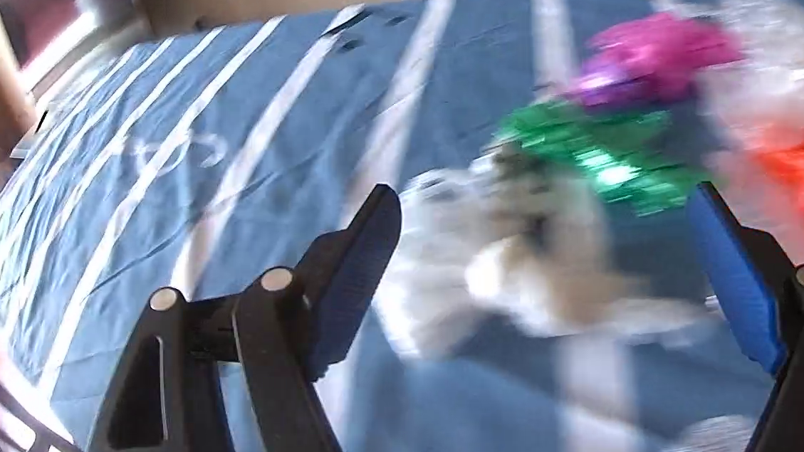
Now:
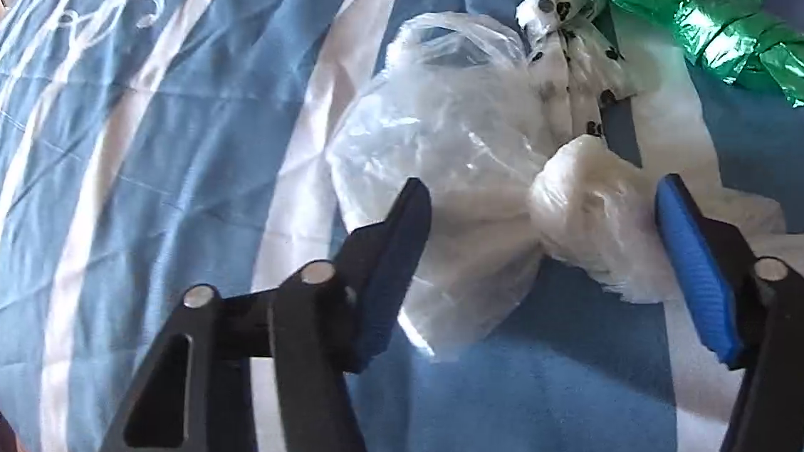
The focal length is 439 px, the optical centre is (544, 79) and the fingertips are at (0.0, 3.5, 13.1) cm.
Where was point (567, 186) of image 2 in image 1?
[490, 268]
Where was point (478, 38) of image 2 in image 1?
[458, 183]
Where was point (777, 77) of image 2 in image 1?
[650, 193]
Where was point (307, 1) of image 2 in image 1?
[338, 155]
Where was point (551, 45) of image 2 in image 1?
[501, 185]
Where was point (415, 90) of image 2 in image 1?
[418, 214]
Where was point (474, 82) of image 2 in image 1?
[452, 209]
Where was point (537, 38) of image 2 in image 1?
[492, 181]
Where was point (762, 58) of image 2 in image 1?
[642, 181]
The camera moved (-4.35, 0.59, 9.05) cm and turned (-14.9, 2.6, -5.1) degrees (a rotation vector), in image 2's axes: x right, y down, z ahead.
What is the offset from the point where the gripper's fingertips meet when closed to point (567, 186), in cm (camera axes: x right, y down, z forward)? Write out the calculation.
In image 1: (490, 268)
Lens distortion: too large to triangulate
Depth ≈ 10.7 cm
Right of the camera = (x − centre x) × depth / focal length = (567 − 544) × 10.7 / 439 = 0.6 cm
Down from the camera = (y − centre y) × depth / focal length = (186 − 79) × 10.7 / 439 = 2.6 cm
From the fingertips = (right, down, depth) − fingertips = (0.6, 2.6, 10.7) − (0.0, 3.5, 13.1) = (0.6, -0.9, -2.4) cm
Between the fingers? maybe
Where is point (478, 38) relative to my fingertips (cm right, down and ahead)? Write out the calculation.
In image 1: (458, 183)
Lens distortion: too large to triangulate
Depth ≈ 16.9 cm
Right of the camera = (x − centre x) × depth / focal length = (478 − 544) × 16.9 / 439 = -2.5 cm
Down from the camera = (y − centre y) × depth / focal length = (38 − 79) × 16.9 / 439 = -1.6 cm
From the fingertips = (right, down, depth) − fingertips = (-2.5, -1.6, 16.9) − (0.0, 3.5, 13.1) = (-2.5, -5.1, 3.8) cm
Between the fingers? no
